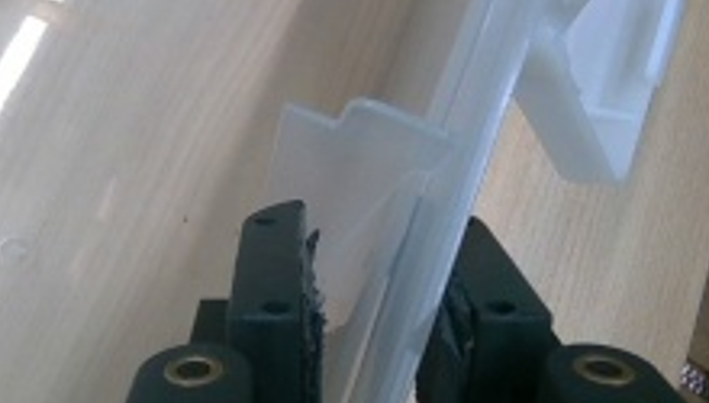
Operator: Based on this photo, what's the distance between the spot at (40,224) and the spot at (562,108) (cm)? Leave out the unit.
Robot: 12.2
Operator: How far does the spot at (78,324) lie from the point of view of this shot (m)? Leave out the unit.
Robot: 0.161
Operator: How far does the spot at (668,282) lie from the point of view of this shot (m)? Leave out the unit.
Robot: 0.194
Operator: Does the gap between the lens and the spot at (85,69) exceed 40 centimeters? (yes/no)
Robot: no
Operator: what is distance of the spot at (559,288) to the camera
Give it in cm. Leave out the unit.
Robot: 18.8
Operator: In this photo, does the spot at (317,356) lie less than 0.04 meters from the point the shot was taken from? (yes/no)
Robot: no
